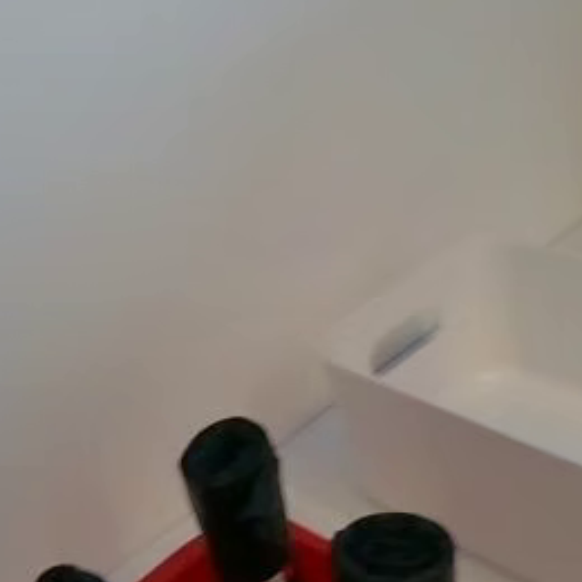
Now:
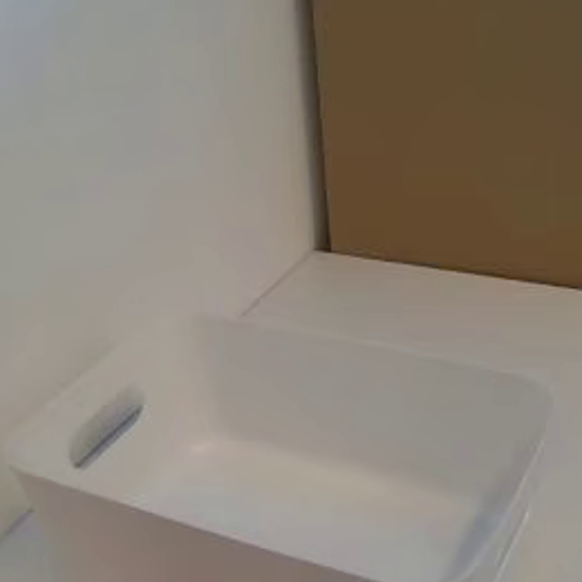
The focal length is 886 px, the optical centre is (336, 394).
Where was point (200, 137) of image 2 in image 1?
[517, 68]
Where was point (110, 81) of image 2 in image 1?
[443, 2]
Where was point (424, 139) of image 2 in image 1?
out of view
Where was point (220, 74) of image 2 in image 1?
[545, 5]
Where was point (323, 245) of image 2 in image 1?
out of view
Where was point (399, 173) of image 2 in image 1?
out of view
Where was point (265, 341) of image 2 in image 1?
[572, 272]
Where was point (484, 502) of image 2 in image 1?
out of view
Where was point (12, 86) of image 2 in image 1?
out of view
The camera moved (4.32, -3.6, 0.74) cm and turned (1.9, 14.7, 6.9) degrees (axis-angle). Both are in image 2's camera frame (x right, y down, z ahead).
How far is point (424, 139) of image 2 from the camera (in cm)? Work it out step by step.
In image 1: out of view, so can't triangulate
Depth ~ 87.4 cm
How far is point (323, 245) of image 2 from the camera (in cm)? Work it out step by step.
In image 1: out of view, so can't triangulate
Depth ~ 101.2 cm
